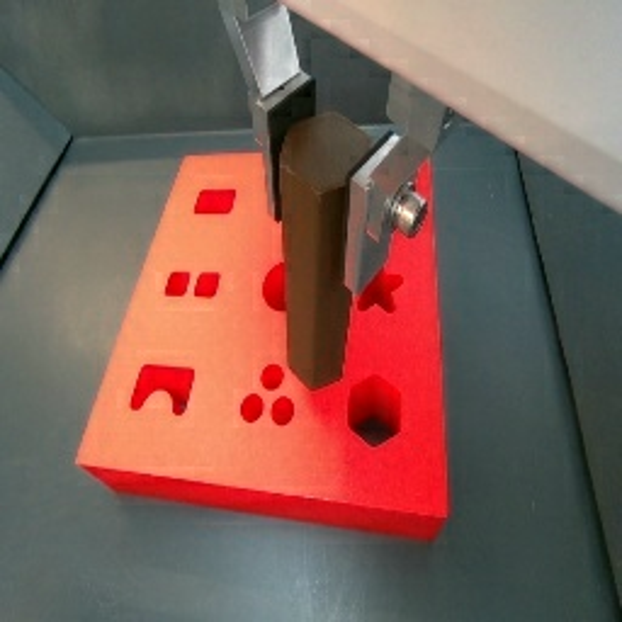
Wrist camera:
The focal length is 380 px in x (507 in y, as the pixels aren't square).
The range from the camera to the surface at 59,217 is 0.43 metres.
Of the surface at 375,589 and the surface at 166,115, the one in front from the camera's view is the surface at 375,589.
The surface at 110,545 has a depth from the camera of 0.27 metres.
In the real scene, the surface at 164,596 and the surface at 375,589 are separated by 0.14 metres, point to point.
